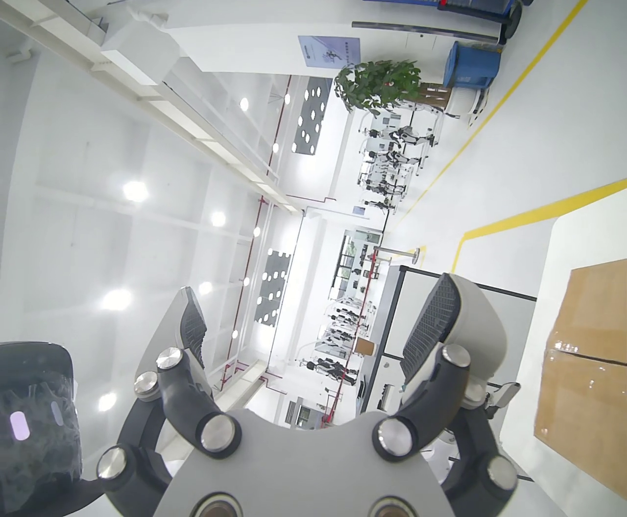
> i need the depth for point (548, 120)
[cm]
Close to 153 centimeters.
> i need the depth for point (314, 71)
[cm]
Close to 324 centimeters.
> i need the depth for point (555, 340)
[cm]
Close to 31 centimeters.
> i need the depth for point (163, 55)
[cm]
Close to 315 centimeters.
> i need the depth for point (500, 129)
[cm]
Close to 225 centimeters.
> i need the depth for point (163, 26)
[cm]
Close to 290 centimeters.
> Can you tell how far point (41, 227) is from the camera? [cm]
Roughly 302 centimeters.
